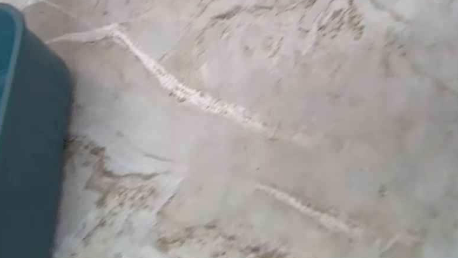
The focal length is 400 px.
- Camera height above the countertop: 0.224 m
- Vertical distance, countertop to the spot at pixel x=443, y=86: 0.000 m
